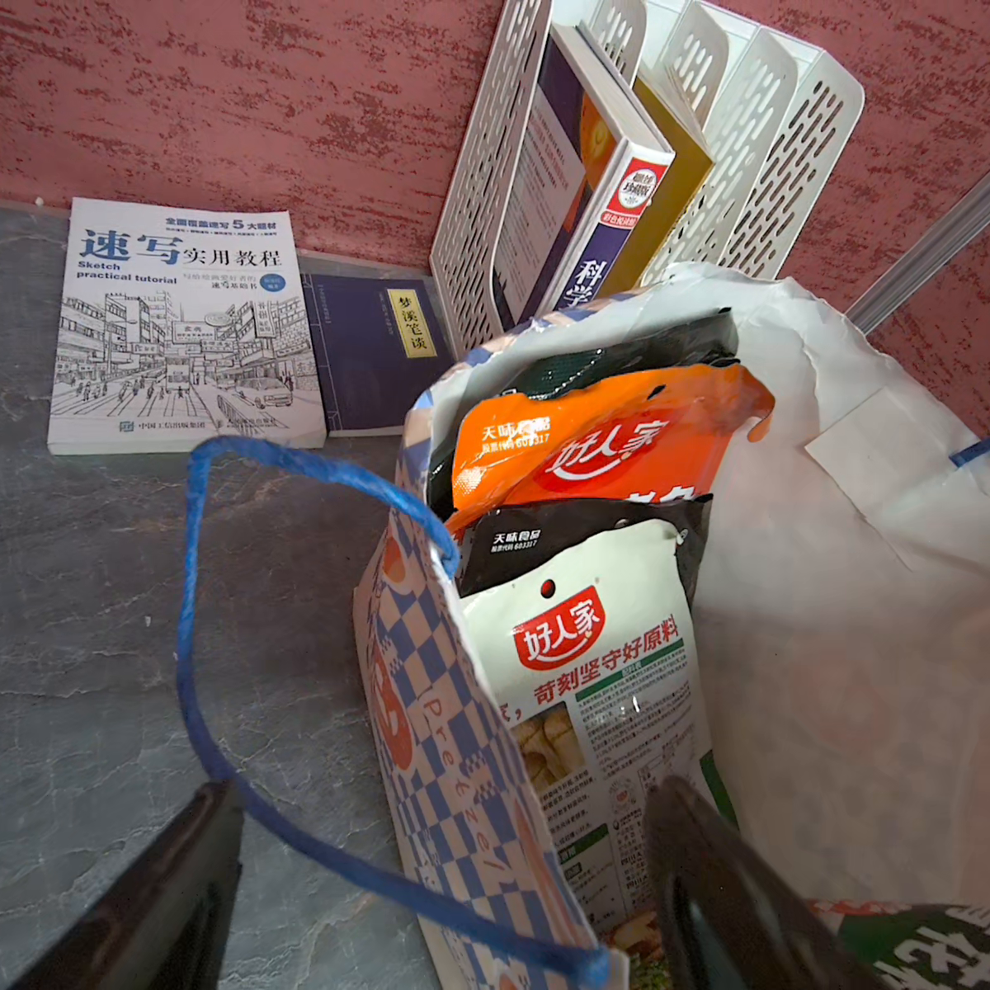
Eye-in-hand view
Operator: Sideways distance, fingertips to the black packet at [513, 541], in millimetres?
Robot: right: 30 millimetres
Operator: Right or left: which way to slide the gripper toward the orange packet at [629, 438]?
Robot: right
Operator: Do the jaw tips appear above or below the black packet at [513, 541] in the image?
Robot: below
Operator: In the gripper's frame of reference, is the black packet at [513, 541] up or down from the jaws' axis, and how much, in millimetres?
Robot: down: 39 millimetres
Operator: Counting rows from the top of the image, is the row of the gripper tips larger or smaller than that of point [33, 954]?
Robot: smaller
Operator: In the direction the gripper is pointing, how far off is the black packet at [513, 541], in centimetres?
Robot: 14.4 centimetres
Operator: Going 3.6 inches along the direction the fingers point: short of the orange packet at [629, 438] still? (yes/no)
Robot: yes
